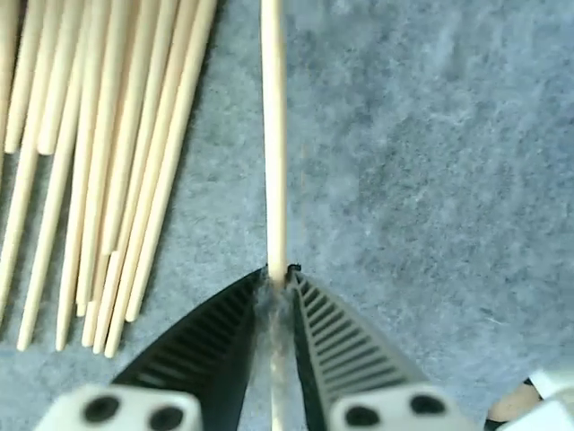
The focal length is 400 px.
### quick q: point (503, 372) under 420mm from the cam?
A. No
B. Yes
B. Yes

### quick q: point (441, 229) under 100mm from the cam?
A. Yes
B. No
B. No

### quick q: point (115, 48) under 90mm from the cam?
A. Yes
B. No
B. No

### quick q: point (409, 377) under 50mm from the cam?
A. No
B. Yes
A. No

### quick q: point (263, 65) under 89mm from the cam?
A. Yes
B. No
B. No

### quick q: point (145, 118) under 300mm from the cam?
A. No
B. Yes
B. Yes

